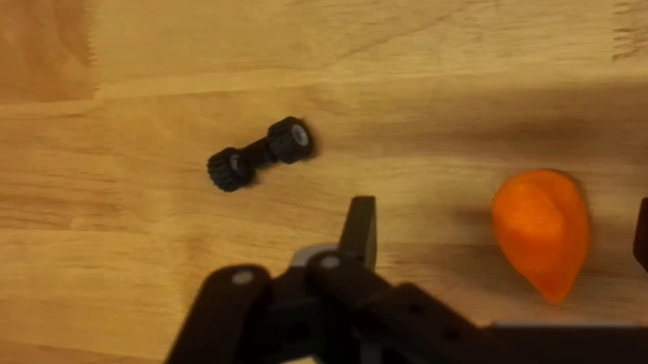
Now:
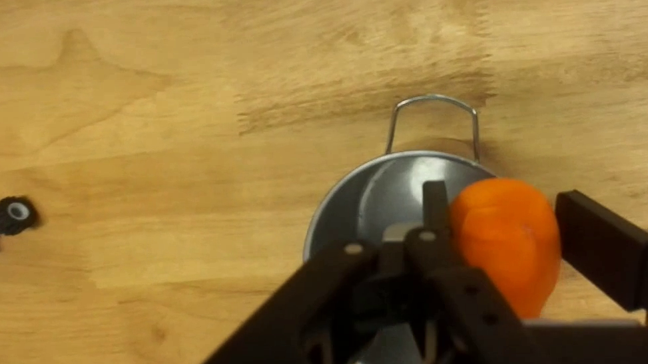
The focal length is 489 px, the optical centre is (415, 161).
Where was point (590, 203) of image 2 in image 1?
on the gripper
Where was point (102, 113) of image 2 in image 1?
[421, 21]
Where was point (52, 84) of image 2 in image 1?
out of view
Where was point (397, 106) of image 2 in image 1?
out of view
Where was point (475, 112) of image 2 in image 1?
out of view
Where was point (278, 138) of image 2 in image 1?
out of view
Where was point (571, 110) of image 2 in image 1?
out of view
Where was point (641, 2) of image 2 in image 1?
out of view
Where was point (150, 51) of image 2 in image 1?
out of view
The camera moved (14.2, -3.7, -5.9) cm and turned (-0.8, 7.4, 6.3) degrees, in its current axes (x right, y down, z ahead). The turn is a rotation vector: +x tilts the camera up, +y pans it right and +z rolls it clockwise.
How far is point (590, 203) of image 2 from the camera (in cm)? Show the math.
Same point in image 1: it moves with the camera, so can't triangulate
Depth ≈ 14.9 cm
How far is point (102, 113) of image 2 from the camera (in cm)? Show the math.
Same point in image 1: (421, 21)
Lens distortion: small
With the camera's turn undone = (421, 21) rotated by (0.8, -7.4, -6.3) degrees = (342, 16)
Parallax in x = 342 − 102 = 240 px
Pixels from centre = 342 − 415 = -73 px
Depth = (focal length × move right − pixels from centre × move ahead) / parallax = (489 × 14.2 − (-73) × (-5.9)) / 240 = (6943.8 − 430.7) / 240 = 6513.1 / 240 = 27.1 cm
